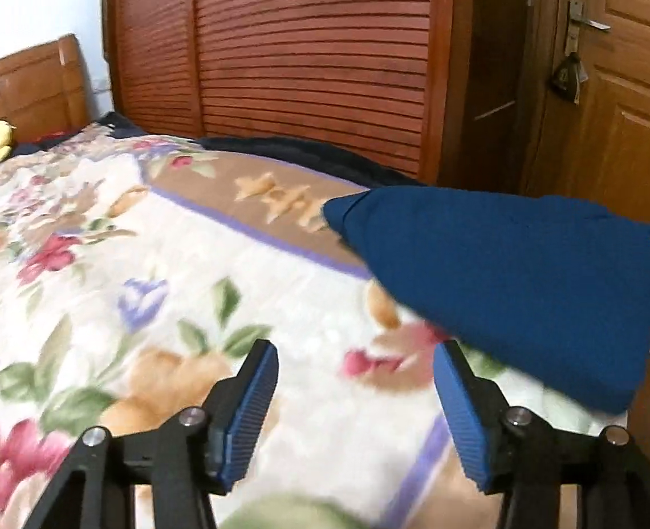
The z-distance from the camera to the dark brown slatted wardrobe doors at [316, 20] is 0.527 meters.
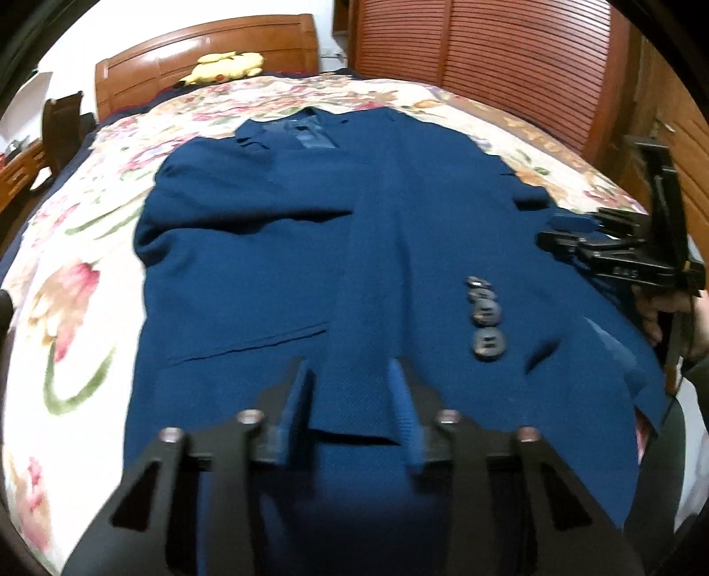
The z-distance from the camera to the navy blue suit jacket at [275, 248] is 0.181 meters.
